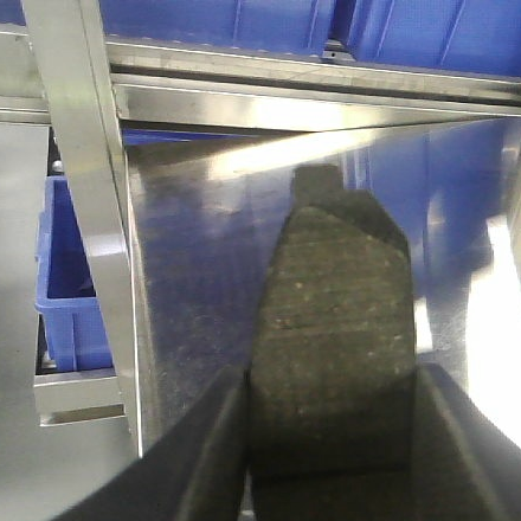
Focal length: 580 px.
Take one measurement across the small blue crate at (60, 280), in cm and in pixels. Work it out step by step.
Physical size ≈ 29.7 cm
Edge pixels: (42, 211), (84, 369)
Size in the image = √((84 − 42)² + (369 − 211)²) = 163 px
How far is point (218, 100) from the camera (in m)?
0.647
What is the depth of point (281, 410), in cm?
11.1
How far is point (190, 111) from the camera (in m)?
0.645
